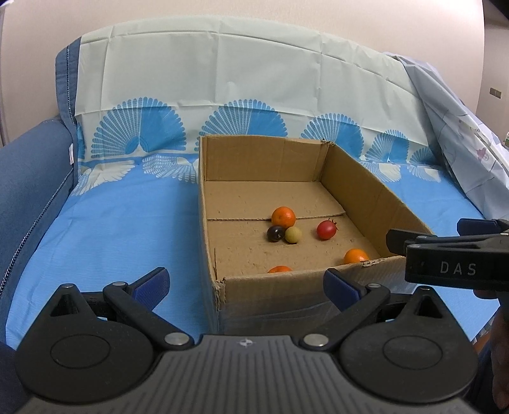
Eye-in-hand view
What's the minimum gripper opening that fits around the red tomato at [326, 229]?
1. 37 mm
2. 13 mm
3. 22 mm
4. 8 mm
1
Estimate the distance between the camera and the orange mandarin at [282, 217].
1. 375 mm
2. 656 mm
1
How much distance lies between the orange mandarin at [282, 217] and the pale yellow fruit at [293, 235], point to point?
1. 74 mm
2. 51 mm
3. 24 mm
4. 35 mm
4
